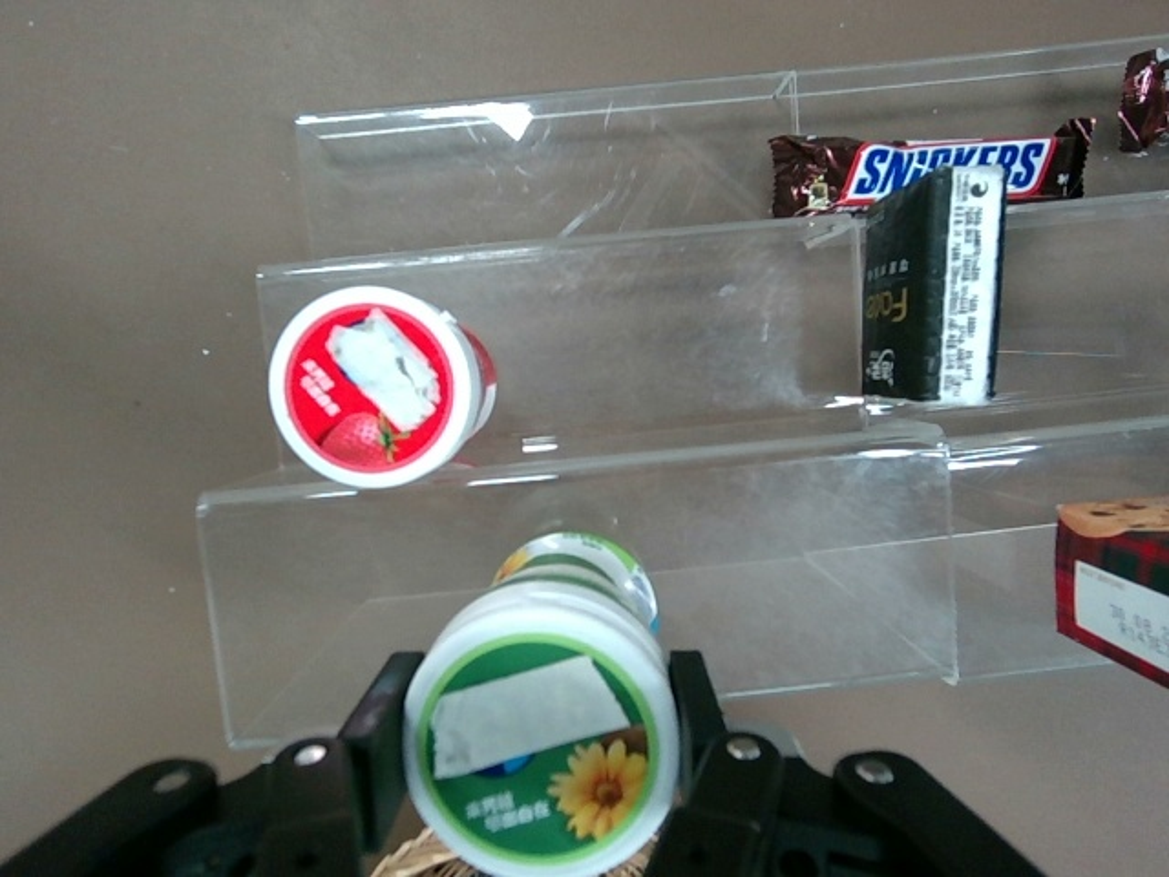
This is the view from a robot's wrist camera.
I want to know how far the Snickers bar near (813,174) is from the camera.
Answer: 318mm
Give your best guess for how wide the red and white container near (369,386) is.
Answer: 56mm
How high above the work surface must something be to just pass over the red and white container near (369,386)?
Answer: 170mm
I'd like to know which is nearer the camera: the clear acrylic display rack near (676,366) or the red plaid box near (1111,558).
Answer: The red plaid box
